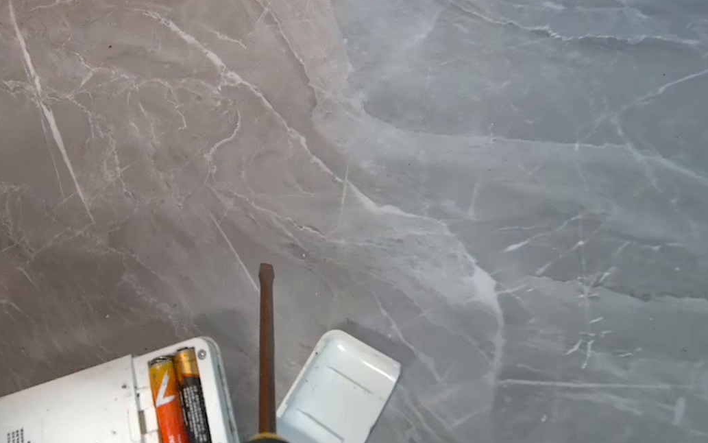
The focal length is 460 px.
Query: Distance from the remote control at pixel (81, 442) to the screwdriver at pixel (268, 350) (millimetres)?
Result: About 99 millimetres.
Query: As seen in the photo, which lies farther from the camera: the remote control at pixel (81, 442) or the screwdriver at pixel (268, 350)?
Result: The remote control.
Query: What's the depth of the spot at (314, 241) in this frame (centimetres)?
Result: About 25.4 centimetres.
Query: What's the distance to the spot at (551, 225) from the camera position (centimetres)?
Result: About 25.1 centimetres.
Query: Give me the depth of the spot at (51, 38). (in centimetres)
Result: About 37.1 centimetres.
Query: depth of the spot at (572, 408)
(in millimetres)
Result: About 207 millimetres.
